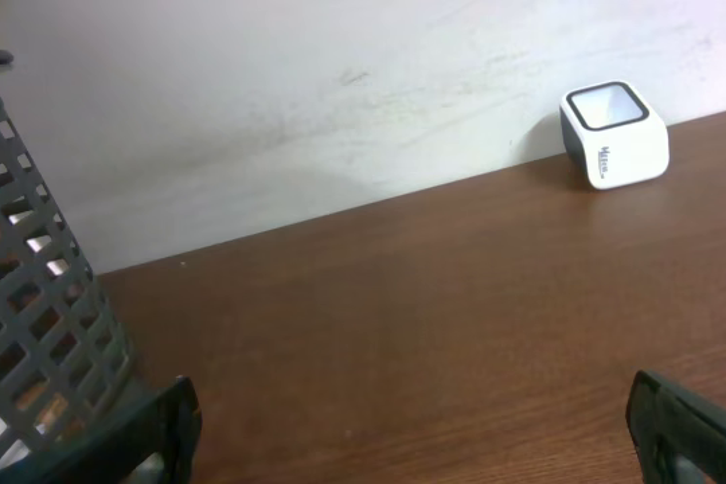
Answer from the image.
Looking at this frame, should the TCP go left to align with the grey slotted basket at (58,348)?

Yes

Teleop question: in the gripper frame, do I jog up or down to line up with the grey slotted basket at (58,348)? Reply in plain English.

In the tool frame, pointing straight at the grey slotted basket at (58,348) requires the gripper to move down.

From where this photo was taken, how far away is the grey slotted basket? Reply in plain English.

The grey slotted basket has a depth from the camera of 12.6 inches.

